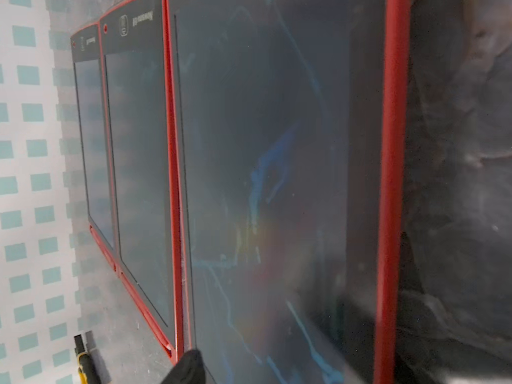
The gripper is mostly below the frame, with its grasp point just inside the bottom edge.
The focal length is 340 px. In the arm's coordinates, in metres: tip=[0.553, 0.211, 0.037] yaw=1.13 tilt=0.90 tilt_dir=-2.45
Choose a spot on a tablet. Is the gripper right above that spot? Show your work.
Tablet: at (131, 25)
Where the gripper would land: (328, 358)
Offset right in the picture ≈ -0.175 m
Offset up in the picture ≈ 0.131 m
Picture right, in the arm's axes = (cos(yaw), sin(yaw)) = (cos(1.13), sin(1.13)) = (0.427, 0.904)
Picture up, in the arm's axes = (-sin(yaw), cos(yaw)) = (-0.904, 0.427)
Move = offset right × picture right + offset up × picture up = -0.175 × (0.427, 0.904) + 0.131 × (-0.904, 0.427) = (-0.193, -0.102) m
New position = tip + move = (0.553, 0.211) + (-0.193, -0.102) = (0.360, 0.109) m
Distance to move = √((-0.193)² + (-0.102)²) = 0.218 m
Lined up (within 0.02 m)? 0.218 ≥ 0.02, so no
